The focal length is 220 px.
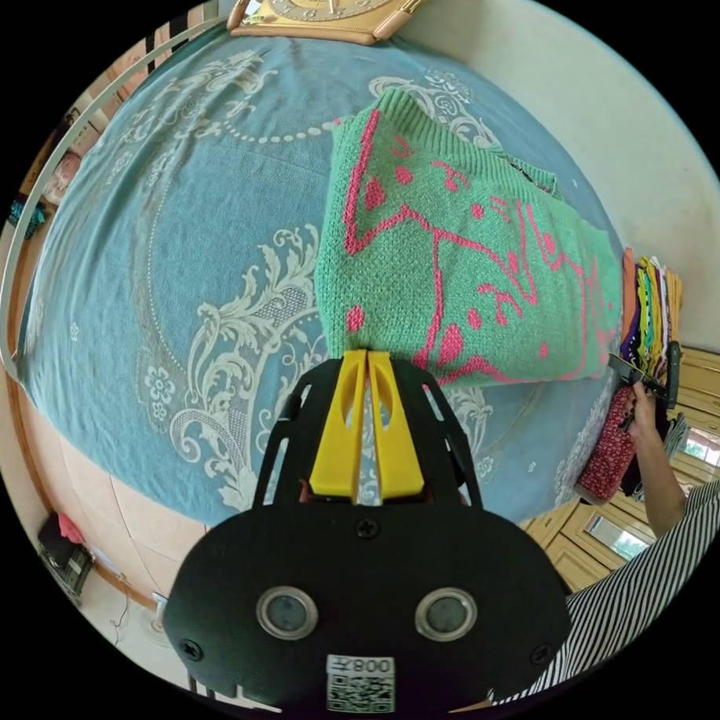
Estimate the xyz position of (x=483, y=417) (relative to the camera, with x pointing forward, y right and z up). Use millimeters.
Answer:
(371, 234, -109)

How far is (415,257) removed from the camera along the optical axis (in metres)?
0.225

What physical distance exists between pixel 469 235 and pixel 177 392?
18.03 inches

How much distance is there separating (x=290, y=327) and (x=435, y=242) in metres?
0.209

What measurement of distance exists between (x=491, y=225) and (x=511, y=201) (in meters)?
0.098

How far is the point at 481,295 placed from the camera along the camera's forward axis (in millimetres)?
248

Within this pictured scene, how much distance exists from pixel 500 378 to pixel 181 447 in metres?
0.463

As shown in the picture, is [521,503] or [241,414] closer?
[241,414]

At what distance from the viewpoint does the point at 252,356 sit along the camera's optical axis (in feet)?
0.869

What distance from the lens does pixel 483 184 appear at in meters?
0.254

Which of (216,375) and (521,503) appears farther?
(521,503)

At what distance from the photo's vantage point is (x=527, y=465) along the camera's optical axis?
43.7cm

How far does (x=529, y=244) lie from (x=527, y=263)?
4.5 cm

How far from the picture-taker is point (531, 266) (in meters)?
0.269

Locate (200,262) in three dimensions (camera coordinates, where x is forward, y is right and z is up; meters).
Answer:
(0.230, -0.211, 0.128)

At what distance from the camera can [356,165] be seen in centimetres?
18.5

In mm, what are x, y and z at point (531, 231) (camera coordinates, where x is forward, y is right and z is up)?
(272, 298, 226)

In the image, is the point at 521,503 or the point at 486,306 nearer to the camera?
the point at 486,306

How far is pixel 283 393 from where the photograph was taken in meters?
0.279

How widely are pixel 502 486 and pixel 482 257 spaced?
0.520 metres

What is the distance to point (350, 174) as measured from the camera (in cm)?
18.8
